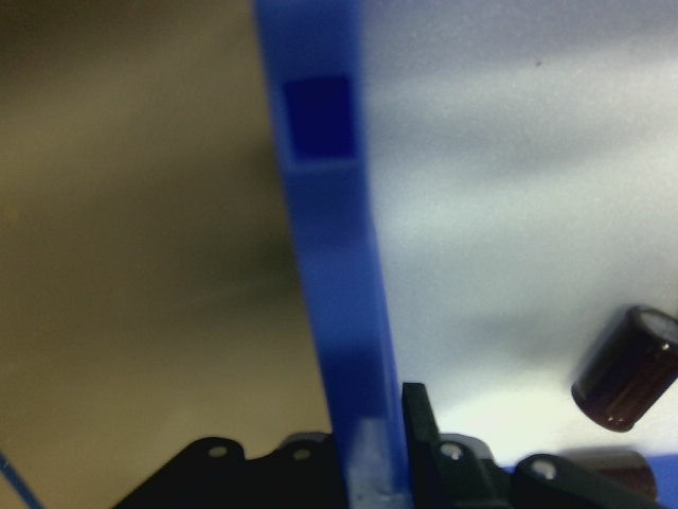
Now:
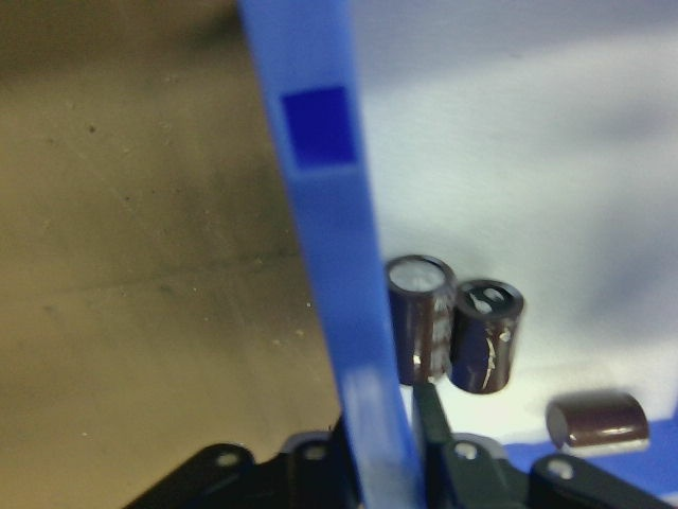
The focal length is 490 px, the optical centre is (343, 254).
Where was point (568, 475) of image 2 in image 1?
on the gripper
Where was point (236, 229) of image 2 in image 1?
out of view
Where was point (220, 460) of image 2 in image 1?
on the gripper
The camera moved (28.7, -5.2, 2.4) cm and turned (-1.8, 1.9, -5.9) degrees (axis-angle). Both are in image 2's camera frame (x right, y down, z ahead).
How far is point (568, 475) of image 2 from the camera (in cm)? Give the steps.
Same point in image 1: it moves with the camera, so can't triangulate
Depth by eye ≈ 10.9 cm
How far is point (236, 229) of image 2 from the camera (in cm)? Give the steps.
Same point in image 1: out of view, so can't triangulate
Depth by eye ≈ 21.8 cm
